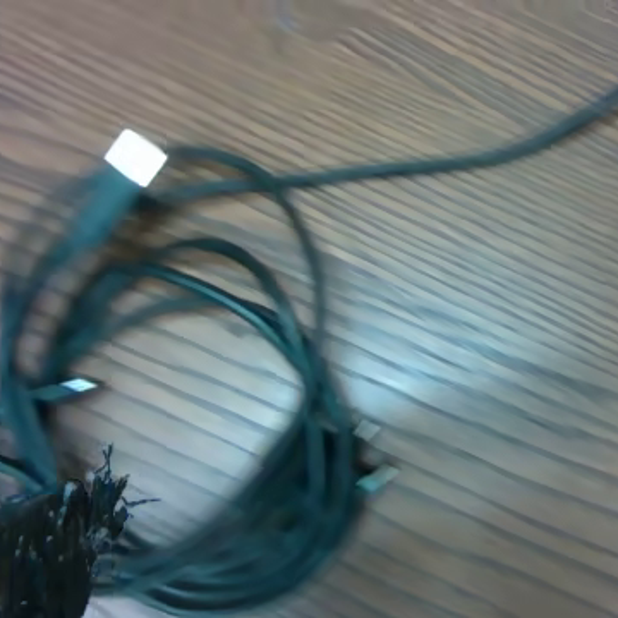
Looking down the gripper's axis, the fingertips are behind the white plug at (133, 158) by 15 cm.
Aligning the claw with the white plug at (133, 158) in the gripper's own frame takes 10 cm left and 3 cm up.
